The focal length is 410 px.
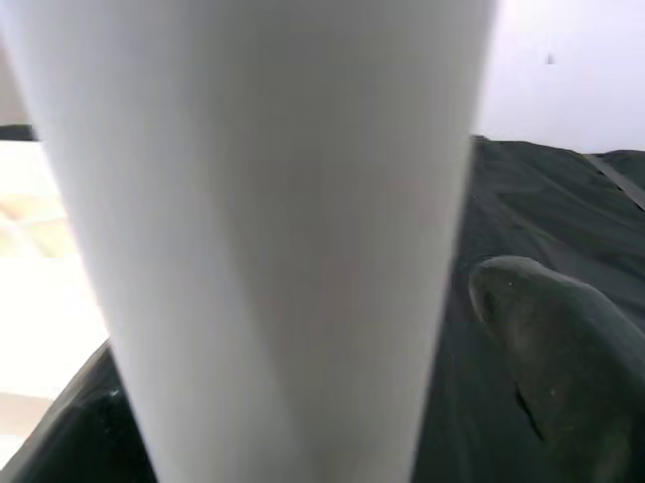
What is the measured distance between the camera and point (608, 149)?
45.8 cm

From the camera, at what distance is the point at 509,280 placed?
80 mm

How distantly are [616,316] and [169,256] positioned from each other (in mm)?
69

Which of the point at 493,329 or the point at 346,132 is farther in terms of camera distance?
the point at 493,329

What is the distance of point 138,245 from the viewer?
6.0 centimetres

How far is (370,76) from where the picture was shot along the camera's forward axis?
64 millimetres

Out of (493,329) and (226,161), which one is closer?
(226,161)

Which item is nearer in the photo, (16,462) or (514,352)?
(16,462)

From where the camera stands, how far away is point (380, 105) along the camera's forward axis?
0.072 m

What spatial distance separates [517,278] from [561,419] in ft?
0.087

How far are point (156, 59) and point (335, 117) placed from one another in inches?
0.95

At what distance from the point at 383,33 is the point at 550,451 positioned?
72mm

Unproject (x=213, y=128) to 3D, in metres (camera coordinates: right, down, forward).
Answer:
(-0.013, -0.014, 0.050)

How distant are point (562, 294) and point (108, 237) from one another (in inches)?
3.04

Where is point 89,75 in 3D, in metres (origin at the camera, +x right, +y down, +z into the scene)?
(-0.031, -0.022, 0.054)

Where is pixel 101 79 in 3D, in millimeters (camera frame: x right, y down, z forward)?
(-29, -21, 53)

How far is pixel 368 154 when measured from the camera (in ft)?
0.228

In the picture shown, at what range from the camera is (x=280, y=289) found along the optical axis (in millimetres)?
56

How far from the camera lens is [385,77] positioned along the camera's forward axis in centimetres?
7.1

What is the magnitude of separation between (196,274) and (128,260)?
15mm

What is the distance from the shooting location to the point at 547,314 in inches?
2.69
